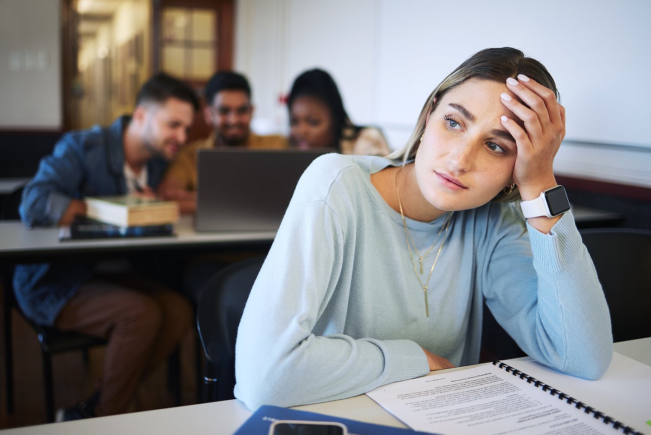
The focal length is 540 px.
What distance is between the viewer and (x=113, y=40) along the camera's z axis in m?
6.03

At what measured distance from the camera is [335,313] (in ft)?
3.36

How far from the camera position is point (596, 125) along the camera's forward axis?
2.08 m

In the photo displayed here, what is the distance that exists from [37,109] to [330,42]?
2.86 meters

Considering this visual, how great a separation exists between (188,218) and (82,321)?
0.59m

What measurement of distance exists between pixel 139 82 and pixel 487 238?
18.1ft

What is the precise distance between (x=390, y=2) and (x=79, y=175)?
229cm

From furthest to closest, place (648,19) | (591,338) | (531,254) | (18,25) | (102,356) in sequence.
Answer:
(18,25), (102,356), (648,19), (531,254), (591,338)

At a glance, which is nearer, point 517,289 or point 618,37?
point 517,289

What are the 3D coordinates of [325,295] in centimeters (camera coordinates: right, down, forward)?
(0, 14, 95)

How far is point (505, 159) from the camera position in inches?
38.8

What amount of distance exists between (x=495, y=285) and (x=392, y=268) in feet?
0.79

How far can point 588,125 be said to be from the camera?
2.12 m

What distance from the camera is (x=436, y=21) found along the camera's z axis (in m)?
2.89

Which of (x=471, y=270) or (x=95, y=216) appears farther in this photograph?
(x=95, y=216)

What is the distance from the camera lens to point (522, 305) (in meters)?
1.09

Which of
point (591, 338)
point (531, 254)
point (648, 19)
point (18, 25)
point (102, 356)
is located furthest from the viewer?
point (18, 25)

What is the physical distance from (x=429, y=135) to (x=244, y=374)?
1.78 feet

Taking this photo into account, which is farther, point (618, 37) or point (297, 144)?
point (297, 144)

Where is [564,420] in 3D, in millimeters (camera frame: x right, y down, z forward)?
(334, 284, 757)

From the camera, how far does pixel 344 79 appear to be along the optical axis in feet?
13.5

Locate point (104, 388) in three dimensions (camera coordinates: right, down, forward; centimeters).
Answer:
(-73, 56, 178)

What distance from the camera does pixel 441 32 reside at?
111 inches
